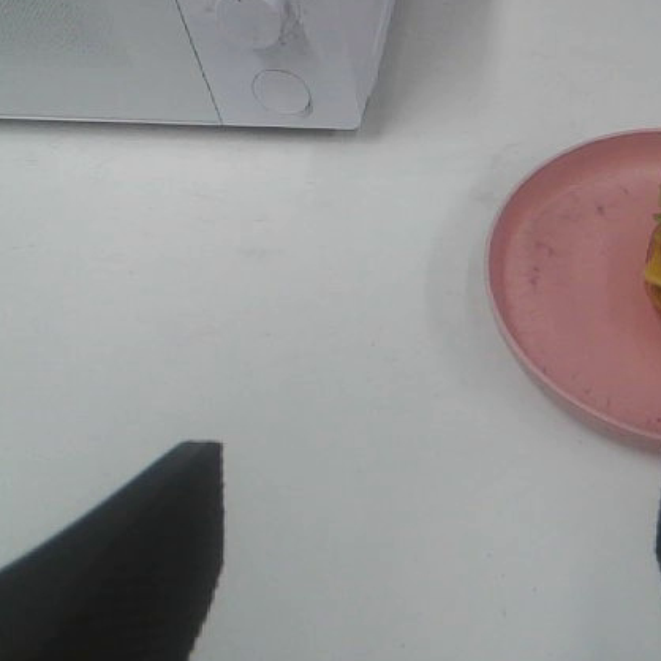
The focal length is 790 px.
If you covered the half of the photo that doesn't show the part of the microwave at (143, 32), which half would stay visible, right or left? Answer: Left.
Sorting detections by x ascending, would the pink plate at (581, 324) come before or after an object sitting exactly at the image centre? Answer: After.
